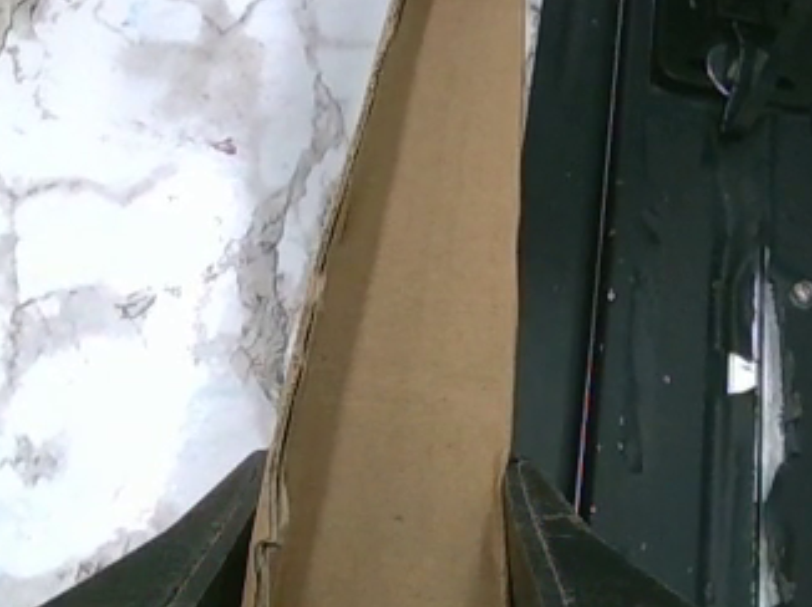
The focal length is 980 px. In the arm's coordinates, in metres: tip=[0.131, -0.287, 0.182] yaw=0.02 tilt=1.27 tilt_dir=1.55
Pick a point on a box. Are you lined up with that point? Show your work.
Box: pixel (404, 371)
Where the gripper would land if it went straight down: (390, 478)
Offset right in the image ≈ 0.001 m
Offset up in the image ≈ 0.014 m
Image right, in the arm's axes = (cos(yaw), sin(yaw)) = (cos(0.02), sin(0.02)) = (1.000, 0.020)
Image up, in the arm's axes = (-sin(yaw), cos(yaw)) = (-0.020, 1.000)
Move = offset right × image right + offset up × image up = 0.001 × (1.000, 0.020) + 0.014 × (-0.020, 1.000) = (0.001, 0.014) m
New position = tip + move = (0.131, -0.287) + (0.001, 0.014) = (0.132, -0.273) m
Distance to move = √(0.001² + 0.014²) = 0.014 m
Lined up (within 0.02 m)? 0.014 < 0.02, so yes
